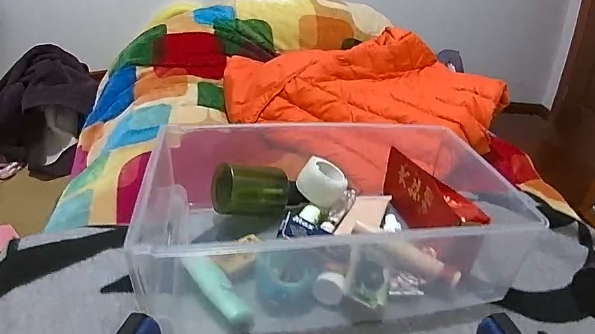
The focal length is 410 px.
Q: Suppose a radar at the camera lens pinged once. Would the echo off the blue tape roll at (287, 284) arrive before the echo off the white tape roll at (322, 178)?
A: yes
Q: By the rule that equal-sized things look smaller with distance, which of two equal-sized objects at these positions would seem smallest, the blue tape roll at (287, 284) or the red packet at (424, 198)?
A: the red packet
Q: If a robot misplaced the blue tape roll at (287, 284) onto the red packet at (424, 198)'s location, which direction in the image fixes it, right or left?
A: left
Q: Suppose an object were set at the exact midpoint of the red packet at (424, 198) and the blue tape roll at (287, 284). Would it show up right of the red packet at (424, 198) in the image?
A: no
